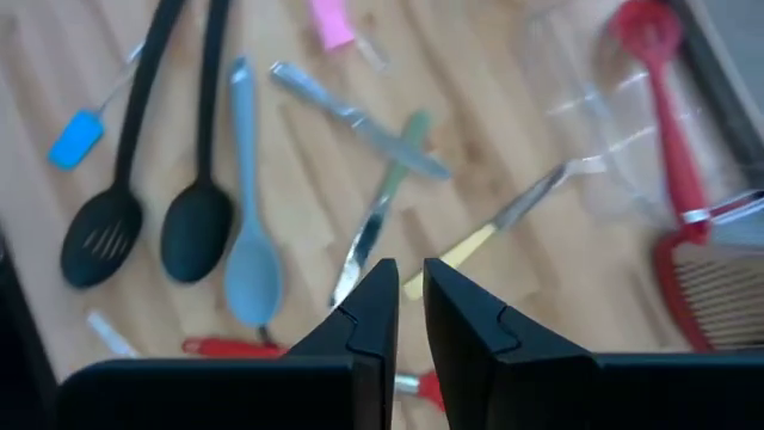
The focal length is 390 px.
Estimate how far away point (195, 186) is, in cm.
39.3
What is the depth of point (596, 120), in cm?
39.7
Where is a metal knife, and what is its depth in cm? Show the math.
Position in the image: (288, 75)
Opposite edges: (273, 66), (443, 179)
Apparent span = sqrt((443 - 273)^2 + (179 - 66)^2) = 204 px
Real span: about 21.2 cm
Distance = focal length * real span / apparent span = 390 * 21.2 / 204 = 40.5 cm
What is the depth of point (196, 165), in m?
0.391
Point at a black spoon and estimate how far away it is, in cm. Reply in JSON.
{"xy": [199, 213], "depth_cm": 38.5}
